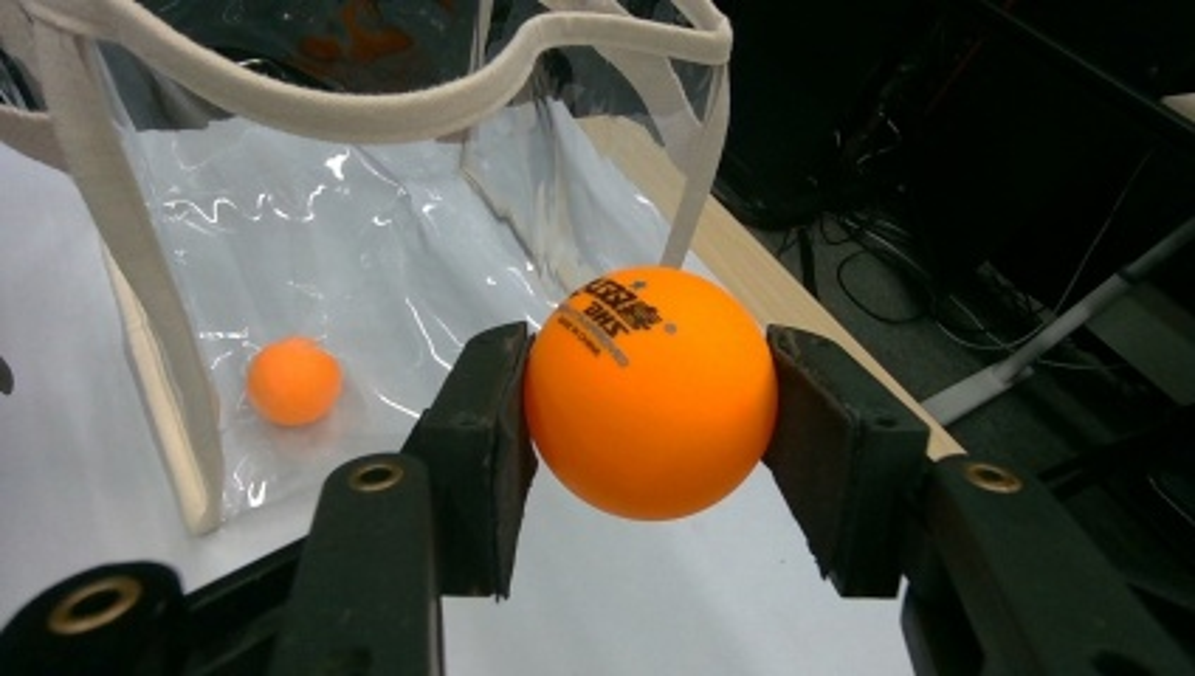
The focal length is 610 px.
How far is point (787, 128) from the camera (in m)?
1.511
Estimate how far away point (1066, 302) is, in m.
1.526
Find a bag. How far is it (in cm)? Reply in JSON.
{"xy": [367, 170], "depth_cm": 41.1}
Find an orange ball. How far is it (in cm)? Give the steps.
Pixel: (291, 387)
Endpoints: (293, 339), (293, 423)
Apparent span = 423 - 339 = 84 px
Actual span ≈ 3.8 cm
Distance = focal length × actual span / apparent span = 610 × 3.8 / 84 = 27.6 cm
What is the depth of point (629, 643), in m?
0.270
